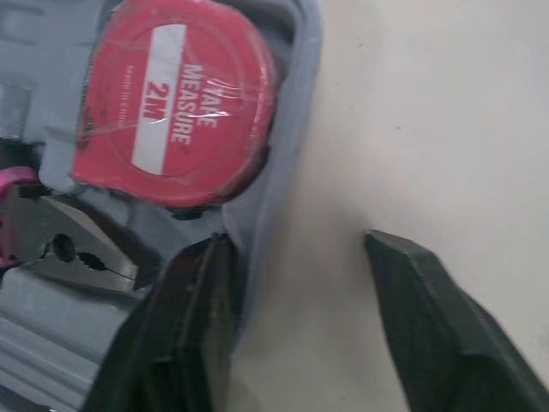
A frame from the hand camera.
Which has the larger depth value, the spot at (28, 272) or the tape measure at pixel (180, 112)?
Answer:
the spot at (28, 272)
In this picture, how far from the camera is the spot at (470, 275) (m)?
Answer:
0.085 m
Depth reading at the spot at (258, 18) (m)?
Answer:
0.092 m
